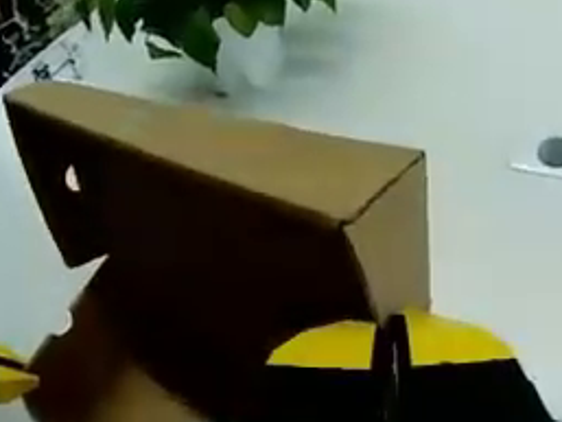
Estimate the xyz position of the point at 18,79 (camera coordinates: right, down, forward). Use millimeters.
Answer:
(-911, -374, 1337)

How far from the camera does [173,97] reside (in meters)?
0.744

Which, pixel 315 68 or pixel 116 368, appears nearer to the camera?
pixel 116 368

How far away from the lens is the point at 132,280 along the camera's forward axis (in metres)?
0.369

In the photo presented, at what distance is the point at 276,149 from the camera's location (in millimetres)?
136

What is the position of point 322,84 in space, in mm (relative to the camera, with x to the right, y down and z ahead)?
(54, -169, 597)

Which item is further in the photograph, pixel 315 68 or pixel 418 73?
pixel 315 68

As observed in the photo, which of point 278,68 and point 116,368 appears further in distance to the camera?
point 278,68

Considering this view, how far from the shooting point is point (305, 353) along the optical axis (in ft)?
0.332

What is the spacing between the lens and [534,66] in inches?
17.93

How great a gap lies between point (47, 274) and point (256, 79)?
16.01 inches

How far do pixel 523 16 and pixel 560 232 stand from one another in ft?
1.219

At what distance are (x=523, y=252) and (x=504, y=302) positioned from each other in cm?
4.7

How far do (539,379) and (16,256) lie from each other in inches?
26.47

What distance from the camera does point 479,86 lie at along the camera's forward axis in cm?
47.2

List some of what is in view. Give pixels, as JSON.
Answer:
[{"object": "lid", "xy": [235, 200]}]

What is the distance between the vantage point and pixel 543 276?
30.7 cm

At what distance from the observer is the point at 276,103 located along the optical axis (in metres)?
0.608
